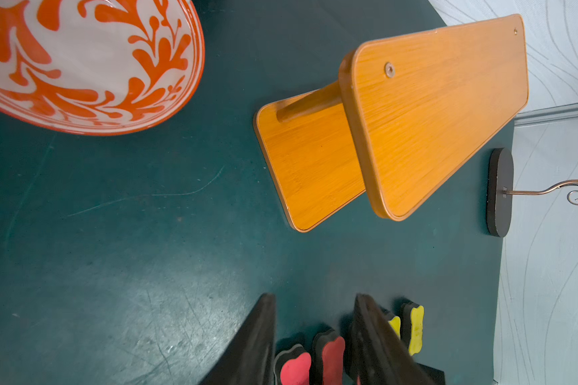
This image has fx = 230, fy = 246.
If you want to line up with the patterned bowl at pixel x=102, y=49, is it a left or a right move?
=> Left
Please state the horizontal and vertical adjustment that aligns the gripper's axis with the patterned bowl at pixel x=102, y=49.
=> Left by 5.7 inches and up by 3.7 inches
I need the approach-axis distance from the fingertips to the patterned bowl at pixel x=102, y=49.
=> 4.4 inches
